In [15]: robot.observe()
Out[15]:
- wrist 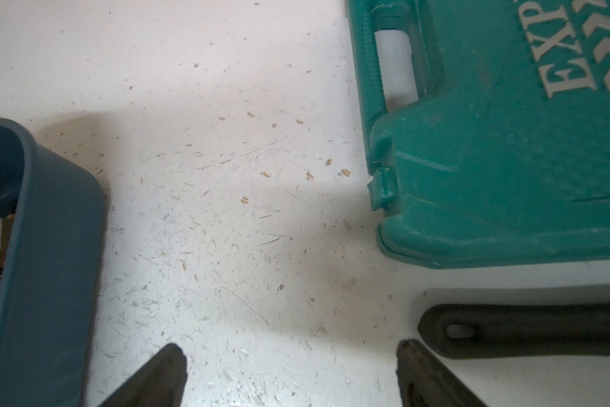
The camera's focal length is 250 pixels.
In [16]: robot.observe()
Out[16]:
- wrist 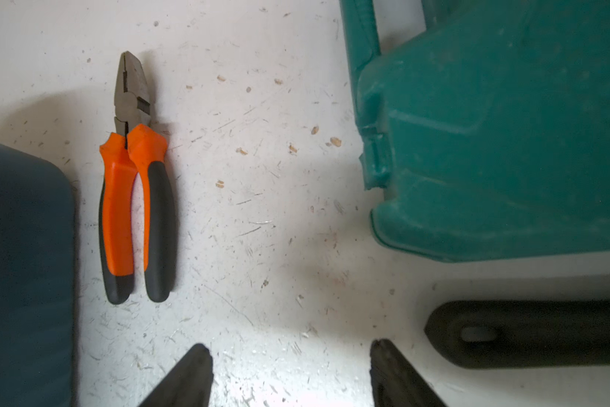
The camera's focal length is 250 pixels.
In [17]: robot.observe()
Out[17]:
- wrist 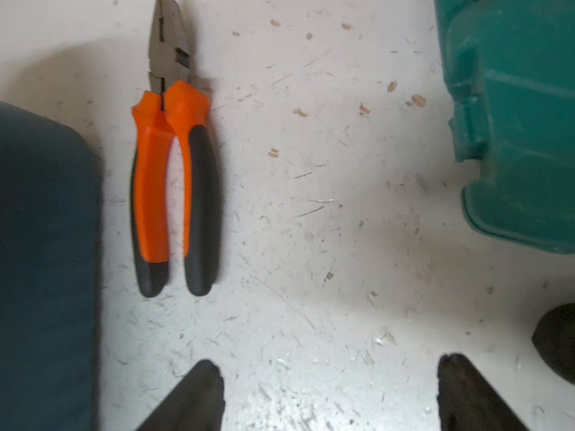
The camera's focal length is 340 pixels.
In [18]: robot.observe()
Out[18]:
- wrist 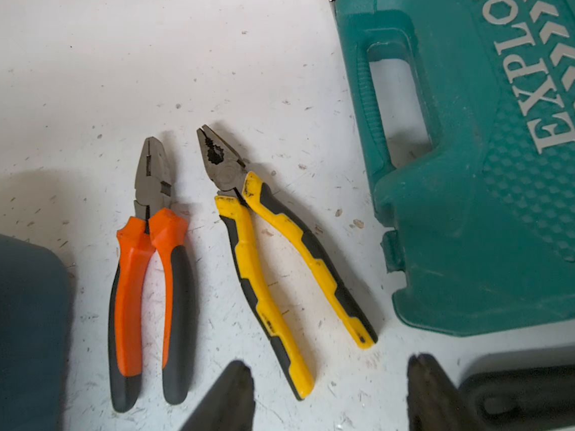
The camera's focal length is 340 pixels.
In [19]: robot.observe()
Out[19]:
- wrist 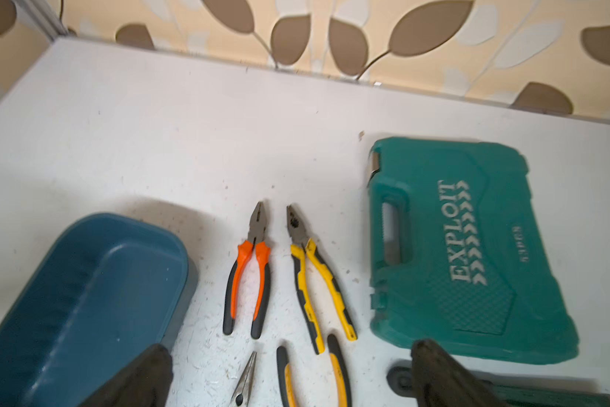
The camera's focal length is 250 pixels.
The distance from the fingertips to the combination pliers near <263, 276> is 22.1 centimeters.
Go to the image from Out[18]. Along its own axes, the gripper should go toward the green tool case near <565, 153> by 10.5 centimeters to the right and 3.3 centimeters up.
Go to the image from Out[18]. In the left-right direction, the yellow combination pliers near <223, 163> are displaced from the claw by 7.5 centimeters to the left.
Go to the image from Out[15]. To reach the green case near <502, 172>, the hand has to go right.
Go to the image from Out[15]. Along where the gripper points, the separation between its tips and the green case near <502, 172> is 4.7 centimeters.
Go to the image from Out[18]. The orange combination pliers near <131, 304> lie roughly 17.7 centimeters from the fingertips.
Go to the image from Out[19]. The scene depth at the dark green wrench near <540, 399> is 26.0 centimeters.
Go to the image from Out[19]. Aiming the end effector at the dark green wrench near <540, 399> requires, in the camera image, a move down.
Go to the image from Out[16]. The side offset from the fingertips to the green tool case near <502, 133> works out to 6.3 centimeters to the right.
